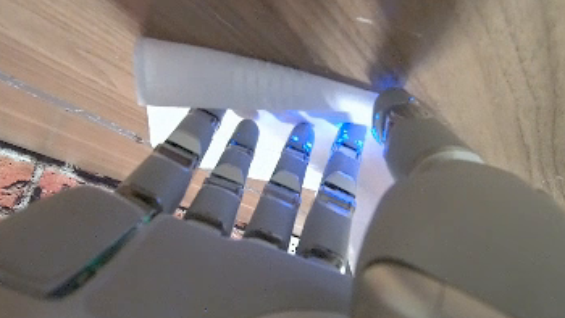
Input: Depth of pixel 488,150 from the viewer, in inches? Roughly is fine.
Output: approximately 6 in
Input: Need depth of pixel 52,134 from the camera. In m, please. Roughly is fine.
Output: approximately 0.27 m
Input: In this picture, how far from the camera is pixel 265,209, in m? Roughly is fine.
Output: approximately 0.12 m
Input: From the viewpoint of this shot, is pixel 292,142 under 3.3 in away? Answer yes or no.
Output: no
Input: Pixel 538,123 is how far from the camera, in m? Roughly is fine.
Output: approximately 0.12 m
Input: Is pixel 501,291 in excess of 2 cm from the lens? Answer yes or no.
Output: yes
